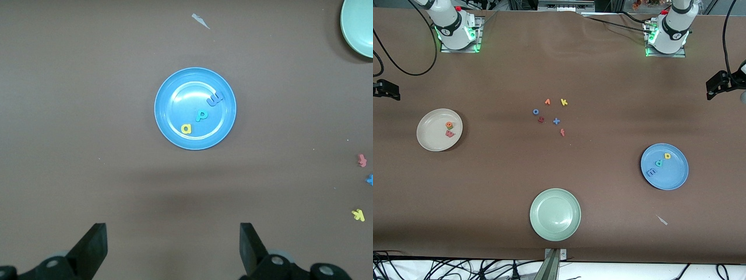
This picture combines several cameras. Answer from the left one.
Along the viewing direction, how far away is the blue plate at [169, 93]?
a. 0.551 metres b. 0.337 metres
-> a
the depth at point [73, 101]?
a. 0.568 metres b. 0.335 metres
-> a
In this photo, does point [269, 203] lie less than 1 metre from the point the shot was taken from?
a. Yes b. No
-> a
How much distance separates the camera from point [163, 76]?
a. 2.629 metres b. 1.212 metres c. 0.558 metres
-> c
the depth at point [232, 118]?
a. 0.548 metres b. 1.089 metres c. 2.163 metres
-> a
Point [21, 221] is how far from the camera?
a. 0.606 metres b. 0.276 metres c. 0.126 metres
-> a
